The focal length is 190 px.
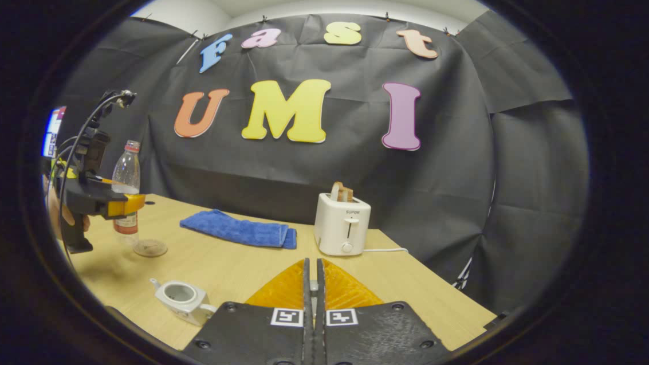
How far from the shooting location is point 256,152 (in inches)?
28.58

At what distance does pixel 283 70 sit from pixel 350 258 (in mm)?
872

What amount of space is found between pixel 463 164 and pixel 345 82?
23.59 inches

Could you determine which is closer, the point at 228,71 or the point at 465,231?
the point at 465,231

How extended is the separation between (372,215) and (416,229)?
0.197 meters

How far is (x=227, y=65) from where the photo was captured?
70.7cm

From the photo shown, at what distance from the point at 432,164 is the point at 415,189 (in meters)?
0.131

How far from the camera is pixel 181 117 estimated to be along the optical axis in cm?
69.8

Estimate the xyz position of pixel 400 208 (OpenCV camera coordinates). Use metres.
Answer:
(0.301, 0.111, 0.699)

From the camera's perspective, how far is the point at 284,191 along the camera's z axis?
2.399 feet

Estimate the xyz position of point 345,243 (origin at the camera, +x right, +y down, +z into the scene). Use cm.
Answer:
(5.6, 18.0, 46.9)

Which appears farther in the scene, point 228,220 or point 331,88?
point 331,88

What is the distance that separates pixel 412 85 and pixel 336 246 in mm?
739

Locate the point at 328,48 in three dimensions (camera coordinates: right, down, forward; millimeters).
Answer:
(36, -719, 678)

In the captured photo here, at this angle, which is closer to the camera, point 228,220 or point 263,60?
point 228,220

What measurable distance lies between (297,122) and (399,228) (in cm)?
62.7

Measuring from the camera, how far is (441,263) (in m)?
0.612

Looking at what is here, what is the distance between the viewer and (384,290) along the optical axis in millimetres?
306

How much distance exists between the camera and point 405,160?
0.668 m

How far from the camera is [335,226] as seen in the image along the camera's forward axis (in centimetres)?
46.7

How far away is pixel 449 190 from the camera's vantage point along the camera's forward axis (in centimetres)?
61.9
